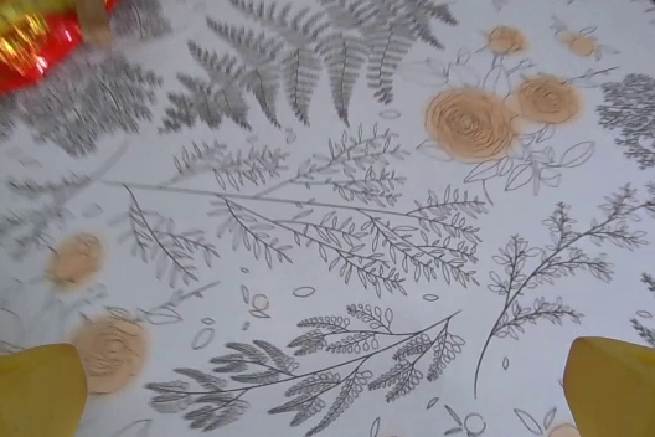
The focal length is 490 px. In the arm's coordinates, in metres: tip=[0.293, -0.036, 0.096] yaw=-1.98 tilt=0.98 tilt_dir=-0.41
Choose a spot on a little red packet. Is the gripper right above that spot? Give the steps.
Little red packet: at (5, 3)
Spot straight below the gripper: (323, 411)
Offset right in the picture: about -0.141 m
Offset up in the picture: about 0.168 m
Picture right, in the arm's axes = (cos(yaw), sin(yaw)) = (cos(-1.98), sin(-1.98)) = (-0.398, -0.917)
Picture up, in the arm's axes = (-sin(yaw), cos(yaw)) = (0.917, -0.398)
Move = offset right * picture right + offset up * picture up = -0.141 * (-0.398, -0.917) + 0.168 * (0.917, -0.398) = (0.210, 0.062) m
New position = tip + move = (0.293, -0.036) + (0.210, 0.062) = (0.503, 0.026) m
Length of the move = sqrt(0.210^2 + 0.062^2) = 0.219 m
Lined up (within 0.02 m)? 0.219 >= 0.02, so no
